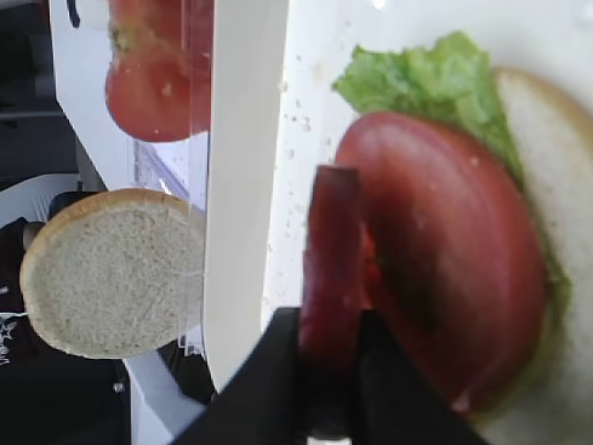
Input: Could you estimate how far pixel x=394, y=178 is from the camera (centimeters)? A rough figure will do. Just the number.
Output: 12
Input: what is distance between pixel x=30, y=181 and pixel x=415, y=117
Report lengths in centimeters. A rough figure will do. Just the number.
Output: 214
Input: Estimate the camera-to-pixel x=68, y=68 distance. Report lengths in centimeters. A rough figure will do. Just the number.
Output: 61
